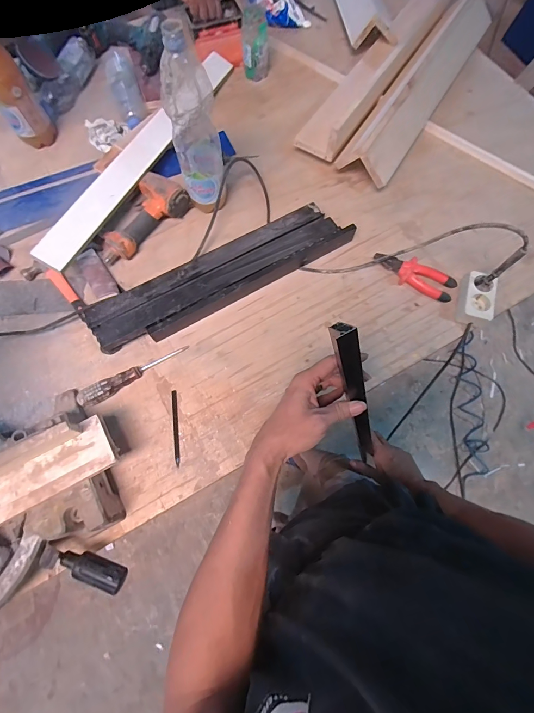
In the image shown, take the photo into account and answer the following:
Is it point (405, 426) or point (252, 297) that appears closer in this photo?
point (252, 297)

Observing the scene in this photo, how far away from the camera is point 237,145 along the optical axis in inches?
33.02

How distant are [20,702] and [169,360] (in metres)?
1.301

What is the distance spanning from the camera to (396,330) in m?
0.699

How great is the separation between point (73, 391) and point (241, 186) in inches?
22.60

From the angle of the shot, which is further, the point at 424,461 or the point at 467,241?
the point at 424,461

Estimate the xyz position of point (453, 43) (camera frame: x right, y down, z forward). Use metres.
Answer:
(0.461, -0.772, 0.855)

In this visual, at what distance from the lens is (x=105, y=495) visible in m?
0.552

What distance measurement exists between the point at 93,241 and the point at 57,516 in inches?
20.40

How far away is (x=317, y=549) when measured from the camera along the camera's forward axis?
1.451 ft

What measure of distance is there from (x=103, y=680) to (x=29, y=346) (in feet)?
3.917

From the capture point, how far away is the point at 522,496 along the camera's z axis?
1.327m

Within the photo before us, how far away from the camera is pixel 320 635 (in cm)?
28.2

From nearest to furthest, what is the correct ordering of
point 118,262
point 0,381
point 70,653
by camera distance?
point 0,381
point 118,262
point 70,653

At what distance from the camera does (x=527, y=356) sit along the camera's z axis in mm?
1495

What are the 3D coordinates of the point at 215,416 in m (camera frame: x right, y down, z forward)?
(-0.096, 0.111, 0.645)

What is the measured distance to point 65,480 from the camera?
516mm

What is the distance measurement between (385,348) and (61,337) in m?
0.644

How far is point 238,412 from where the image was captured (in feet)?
2.119

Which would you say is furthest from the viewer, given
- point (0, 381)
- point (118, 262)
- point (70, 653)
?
point (70, 653)

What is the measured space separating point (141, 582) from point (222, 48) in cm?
168.2

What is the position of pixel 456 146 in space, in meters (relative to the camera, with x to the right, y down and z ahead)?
(0.452, -0.499, 0.824)
